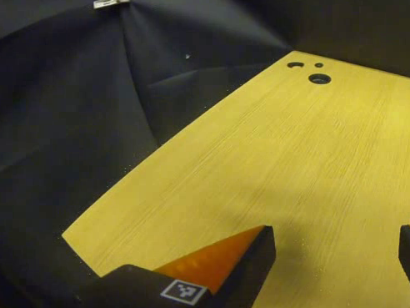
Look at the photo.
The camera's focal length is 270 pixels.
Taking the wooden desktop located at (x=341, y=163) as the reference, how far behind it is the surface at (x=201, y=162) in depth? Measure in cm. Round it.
about 6 cm
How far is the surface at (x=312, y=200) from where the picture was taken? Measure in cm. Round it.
about 32 cm
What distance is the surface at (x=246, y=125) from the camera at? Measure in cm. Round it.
about 47 cm
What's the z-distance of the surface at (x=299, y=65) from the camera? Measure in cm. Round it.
about 62 cm
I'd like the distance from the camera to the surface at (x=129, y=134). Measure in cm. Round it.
about 79 cm
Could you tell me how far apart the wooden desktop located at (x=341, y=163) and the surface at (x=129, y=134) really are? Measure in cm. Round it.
about 62 cm
